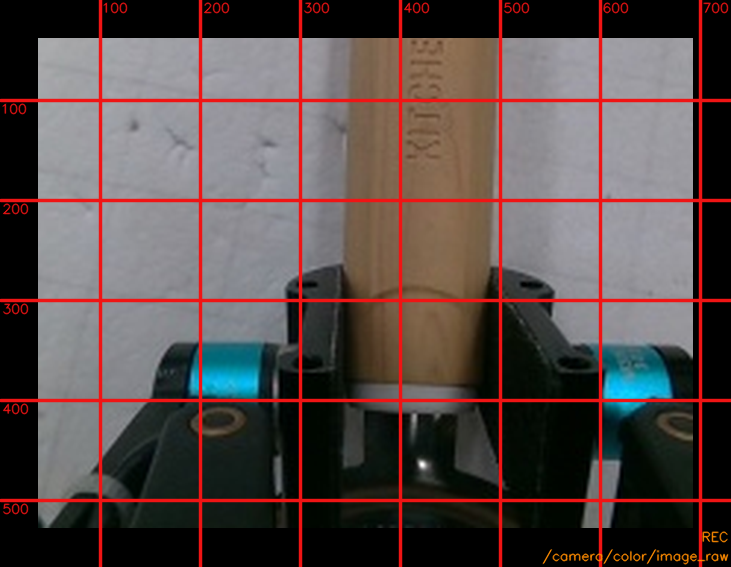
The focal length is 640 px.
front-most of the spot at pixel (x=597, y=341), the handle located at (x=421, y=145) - the handle located at (x=421, y=145)
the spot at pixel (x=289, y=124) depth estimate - 12 cm
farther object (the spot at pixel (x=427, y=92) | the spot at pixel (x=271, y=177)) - the spot at pixel (x=271, y=177)
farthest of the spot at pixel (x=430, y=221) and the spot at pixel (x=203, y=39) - the spot at pixel (x=203, y=39)
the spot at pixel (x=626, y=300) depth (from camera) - 12 cm
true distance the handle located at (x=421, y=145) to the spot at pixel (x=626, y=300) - 5 cm
